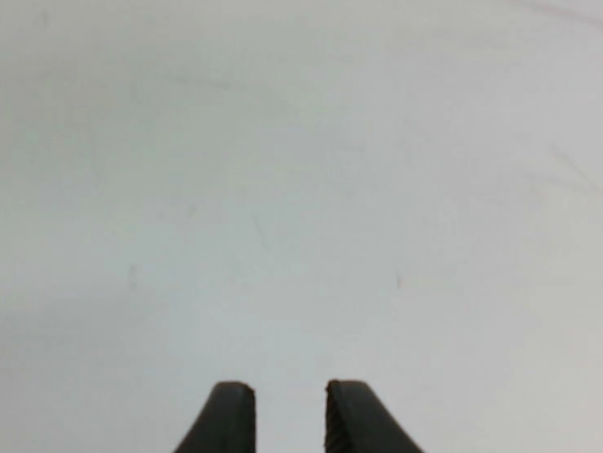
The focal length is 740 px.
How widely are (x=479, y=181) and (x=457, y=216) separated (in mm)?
10

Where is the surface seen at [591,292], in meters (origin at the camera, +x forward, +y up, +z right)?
(0.189, -0.017, 0.072)

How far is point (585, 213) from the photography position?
183 mm

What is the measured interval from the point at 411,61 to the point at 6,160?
0.11 metres

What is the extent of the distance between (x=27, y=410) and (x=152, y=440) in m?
0.04

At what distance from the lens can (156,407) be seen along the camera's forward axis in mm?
220

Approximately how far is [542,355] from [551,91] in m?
0.07

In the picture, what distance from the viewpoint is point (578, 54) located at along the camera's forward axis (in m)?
0.17

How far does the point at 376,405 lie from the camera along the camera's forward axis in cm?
10.5

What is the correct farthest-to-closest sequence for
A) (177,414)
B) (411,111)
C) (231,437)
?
(177,414) → (411,111) → (231,437)

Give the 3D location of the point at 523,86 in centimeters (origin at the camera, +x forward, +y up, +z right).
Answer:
(17.6, 3.2, 5.1)

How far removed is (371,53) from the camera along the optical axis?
17.9cm

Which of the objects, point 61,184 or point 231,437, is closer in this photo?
point 231,437

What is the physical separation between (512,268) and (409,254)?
26 mm

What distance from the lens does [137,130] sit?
193mm

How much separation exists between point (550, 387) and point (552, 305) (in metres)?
0.02

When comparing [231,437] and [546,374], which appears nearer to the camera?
[231,437]

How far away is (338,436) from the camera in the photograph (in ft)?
0.32

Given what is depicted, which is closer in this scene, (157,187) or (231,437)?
(231,437)

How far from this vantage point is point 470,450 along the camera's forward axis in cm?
20.8

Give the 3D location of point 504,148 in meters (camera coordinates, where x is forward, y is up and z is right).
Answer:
(0.181, 0.019, 0.048)

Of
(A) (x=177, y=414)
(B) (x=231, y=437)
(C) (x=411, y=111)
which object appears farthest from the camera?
(A) (x=177, y=414)

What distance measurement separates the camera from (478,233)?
18.8 centimetres
